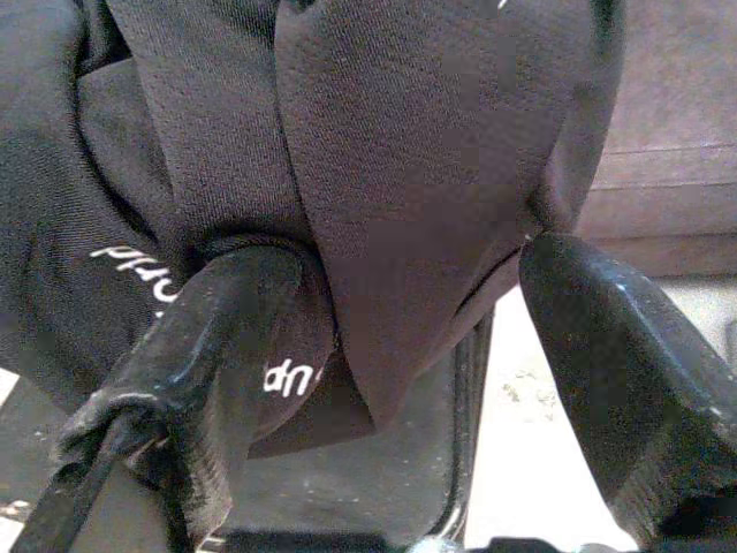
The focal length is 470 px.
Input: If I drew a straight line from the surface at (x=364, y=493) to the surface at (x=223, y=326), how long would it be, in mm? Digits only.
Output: 279
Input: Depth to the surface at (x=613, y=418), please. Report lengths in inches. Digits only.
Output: 2.7
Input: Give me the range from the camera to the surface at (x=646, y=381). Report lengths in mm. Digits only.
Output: 62
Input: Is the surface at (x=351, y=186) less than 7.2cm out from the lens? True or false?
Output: false
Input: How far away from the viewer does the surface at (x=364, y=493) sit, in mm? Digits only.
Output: 307
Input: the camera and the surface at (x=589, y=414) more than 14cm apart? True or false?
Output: false
